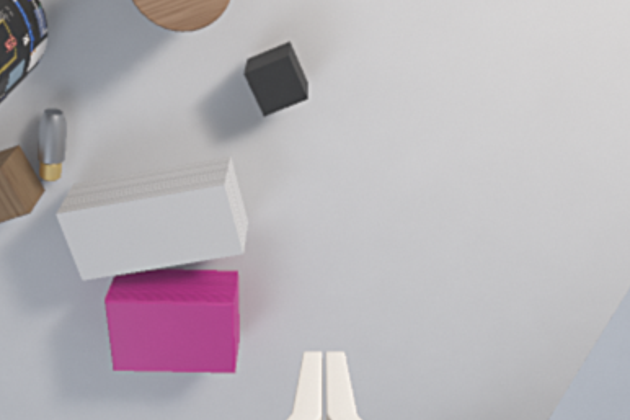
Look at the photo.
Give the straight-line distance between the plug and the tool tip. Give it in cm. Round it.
35 cm
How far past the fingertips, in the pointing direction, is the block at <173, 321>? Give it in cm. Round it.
28 cm
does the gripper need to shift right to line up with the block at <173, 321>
no
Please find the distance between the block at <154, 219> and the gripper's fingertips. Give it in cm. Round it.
31 cm
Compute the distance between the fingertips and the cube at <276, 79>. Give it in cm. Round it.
29 cm
